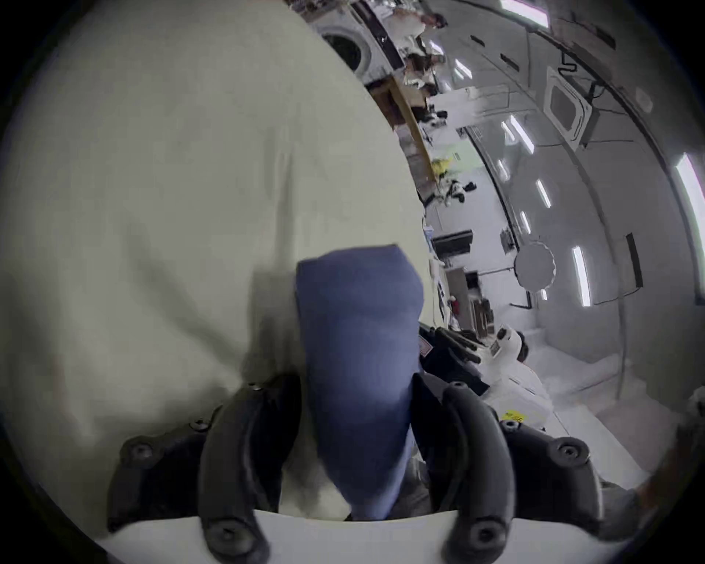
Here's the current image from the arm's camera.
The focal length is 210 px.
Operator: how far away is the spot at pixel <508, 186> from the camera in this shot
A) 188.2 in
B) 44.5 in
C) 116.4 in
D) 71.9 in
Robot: A
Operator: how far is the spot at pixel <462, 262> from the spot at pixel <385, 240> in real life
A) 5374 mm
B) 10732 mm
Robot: A
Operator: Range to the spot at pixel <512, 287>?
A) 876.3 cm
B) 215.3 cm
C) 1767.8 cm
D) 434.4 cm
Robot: D
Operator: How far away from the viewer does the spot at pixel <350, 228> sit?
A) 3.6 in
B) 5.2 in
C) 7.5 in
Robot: C
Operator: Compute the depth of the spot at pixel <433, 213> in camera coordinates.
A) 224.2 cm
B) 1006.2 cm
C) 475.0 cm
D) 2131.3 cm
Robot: C
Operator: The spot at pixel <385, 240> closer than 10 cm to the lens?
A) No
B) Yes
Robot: A
